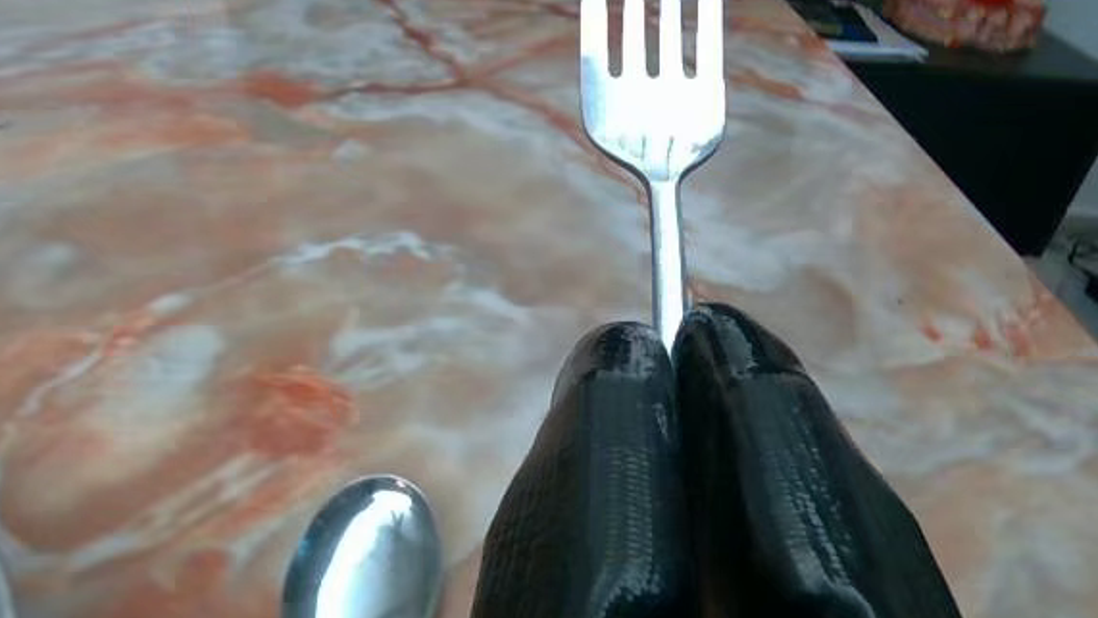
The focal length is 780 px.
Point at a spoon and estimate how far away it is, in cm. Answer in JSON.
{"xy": [362, 580], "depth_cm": 19.8}
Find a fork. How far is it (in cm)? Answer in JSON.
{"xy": [654, 122], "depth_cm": 13.2}
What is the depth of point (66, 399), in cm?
26.4
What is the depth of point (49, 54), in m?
0.486
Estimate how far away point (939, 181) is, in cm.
47.0
